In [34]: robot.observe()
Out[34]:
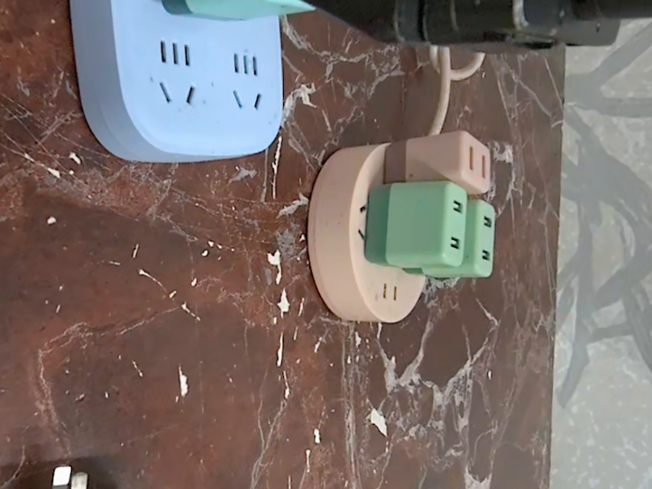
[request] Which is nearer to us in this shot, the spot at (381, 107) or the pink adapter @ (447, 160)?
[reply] The pink adapter @ (447, 160)
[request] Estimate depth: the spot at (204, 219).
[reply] 287 millimetres
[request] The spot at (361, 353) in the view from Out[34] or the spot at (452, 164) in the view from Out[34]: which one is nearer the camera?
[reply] The spot at (452, 164) in the view from Out[34]
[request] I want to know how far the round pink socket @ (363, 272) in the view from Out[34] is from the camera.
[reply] 354 millimetres
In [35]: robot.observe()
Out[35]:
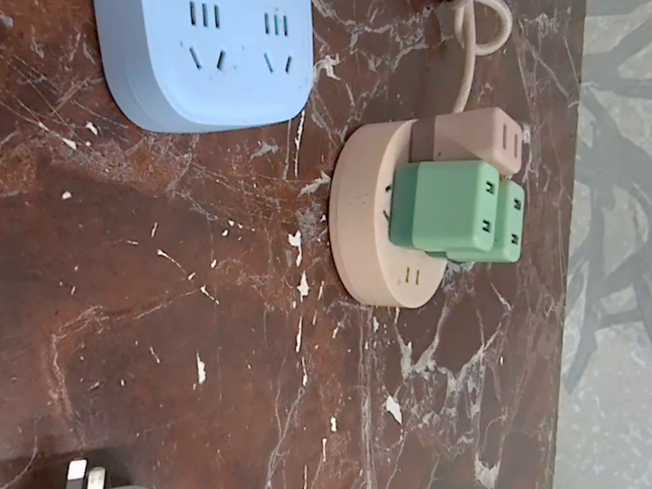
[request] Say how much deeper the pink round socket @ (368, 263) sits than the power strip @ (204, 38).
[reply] 122 millimetres
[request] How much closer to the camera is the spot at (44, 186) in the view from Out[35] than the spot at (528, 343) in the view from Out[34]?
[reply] 499 millimetres
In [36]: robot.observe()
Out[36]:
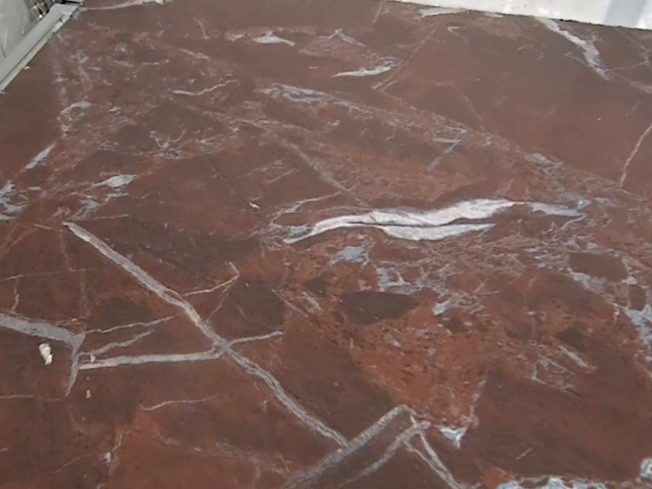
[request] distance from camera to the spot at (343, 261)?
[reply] 249 millimetres
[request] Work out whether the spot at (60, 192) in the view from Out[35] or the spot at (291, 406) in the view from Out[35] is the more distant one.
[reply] The spot at (291, 406) in the view from Out[35]
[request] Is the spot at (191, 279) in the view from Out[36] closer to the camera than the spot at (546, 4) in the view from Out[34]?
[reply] No
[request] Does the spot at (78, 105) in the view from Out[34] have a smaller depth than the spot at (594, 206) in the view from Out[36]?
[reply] Yes
